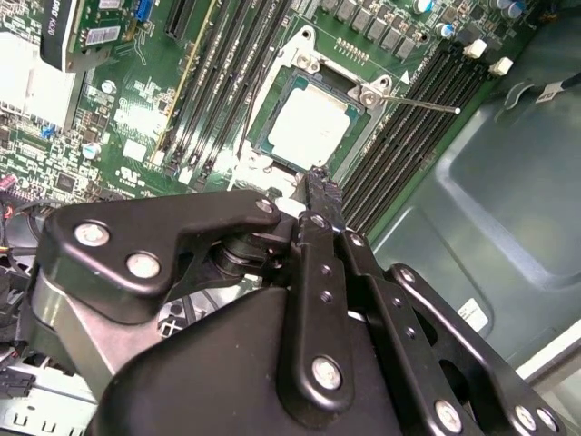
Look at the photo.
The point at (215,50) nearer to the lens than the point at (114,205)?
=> No
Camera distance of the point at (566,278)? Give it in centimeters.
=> 14.2 cm
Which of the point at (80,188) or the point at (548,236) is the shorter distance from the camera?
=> The point at (548,236)
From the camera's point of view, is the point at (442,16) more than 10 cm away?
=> Yes
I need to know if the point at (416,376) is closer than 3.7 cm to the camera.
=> No
